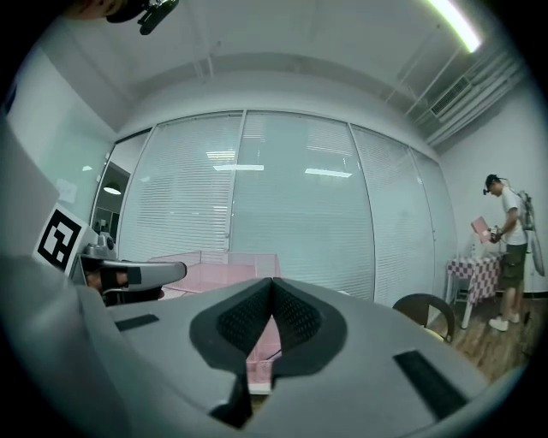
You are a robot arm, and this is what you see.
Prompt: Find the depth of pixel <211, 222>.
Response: 82.3 cm.

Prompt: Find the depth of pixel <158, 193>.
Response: 84.7 cm.

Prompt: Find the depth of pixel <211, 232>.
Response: 80.9 cm.

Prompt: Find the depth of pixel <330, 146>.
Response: 102.5 cm.

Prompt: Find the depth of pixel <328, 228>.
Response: 85.4 cm.

